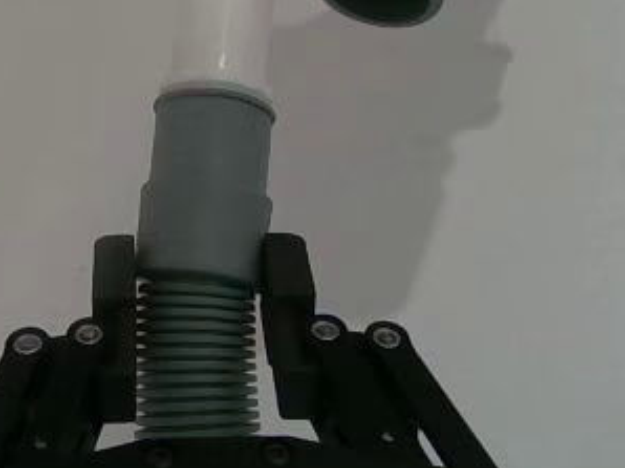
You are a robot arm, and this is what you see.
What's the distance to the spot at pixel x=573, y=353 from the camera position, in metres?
0.287m.
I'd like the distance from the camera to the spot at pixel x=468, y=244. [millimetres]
305mm.
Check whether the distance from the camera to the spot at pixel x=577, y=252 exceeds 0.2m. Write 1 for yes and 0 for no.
1
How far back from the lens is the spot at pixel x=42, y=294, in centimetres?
31.2cm.
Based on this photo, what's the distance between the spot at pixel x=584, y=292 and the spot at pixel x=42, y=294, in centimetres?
19.4cm.
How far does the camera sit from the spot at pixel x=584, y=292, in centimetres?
29.5cm.
